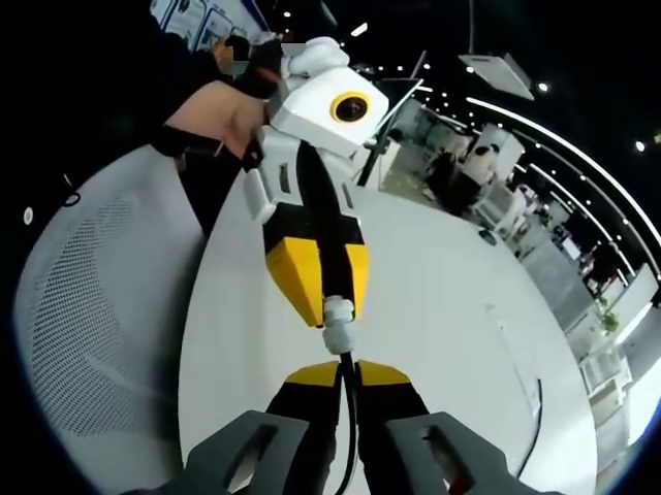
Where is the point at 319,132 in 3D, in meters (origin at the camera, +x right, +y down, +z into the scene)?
(-0.014, -0.090, 0.140)

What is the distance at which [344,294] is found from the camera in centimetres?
12.6

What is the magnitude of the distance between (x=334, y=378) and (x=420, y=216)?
654 mm

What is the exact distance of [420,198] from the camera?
3230 mm

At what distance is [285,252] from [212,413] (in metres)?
0.19

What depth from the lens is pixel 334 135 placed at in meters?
0.14

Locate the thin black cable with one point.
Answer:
(350, 414)

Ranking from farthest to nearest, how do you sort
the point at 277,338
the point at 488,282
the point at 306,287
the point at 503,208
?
1. the point at 503,208
2. the point at 488,282
3. the point at 277,338
4. the point at 306,287

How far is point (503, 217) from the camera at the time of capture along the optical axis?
2.04 metres

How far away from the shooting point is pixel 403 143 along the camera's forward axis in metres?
4.59

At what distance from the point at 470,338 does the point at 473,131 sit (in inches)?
235.95

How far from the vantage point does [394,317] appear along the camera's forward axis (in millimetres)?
322

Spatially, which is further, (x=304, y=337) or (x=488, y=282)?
(x=488, y=282)

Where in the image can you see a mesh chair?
(94, 310)

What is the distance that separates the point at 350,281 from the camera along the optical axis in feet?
0.43

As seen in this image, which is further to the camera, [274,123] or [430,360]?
[430,360]

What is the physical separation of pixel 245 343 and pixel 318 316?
15.8cm

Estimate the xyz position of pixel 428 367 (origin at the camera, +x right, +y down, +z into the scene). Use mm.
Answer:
(129, 161, 270)

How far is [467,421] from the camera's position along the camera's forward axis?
8.34 inches

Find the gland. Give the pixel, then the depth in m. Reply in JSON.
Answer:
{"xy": [340, 328], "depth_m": 0.112}
